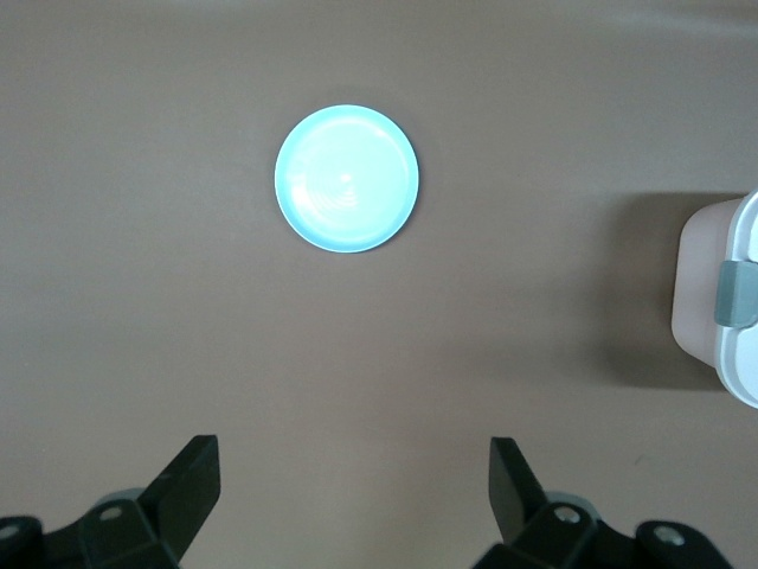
width of the light blue plate at (346, 177): 18.5 cm
camera depth of the light blue plate at (346, 177): 59.8 cm
